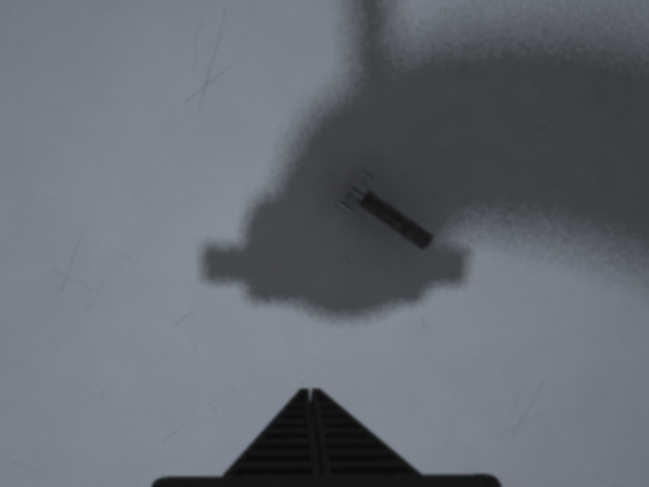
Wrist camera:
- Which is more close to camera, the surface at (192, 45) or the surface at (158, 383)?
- the surface at (192, 45)
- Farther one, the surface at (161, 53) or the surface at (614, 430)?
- the surface at (614, 430)
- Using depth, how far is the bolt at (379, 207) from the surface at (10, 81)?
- 15.7 cm
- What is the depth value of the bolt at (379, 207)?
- 17.0 cm
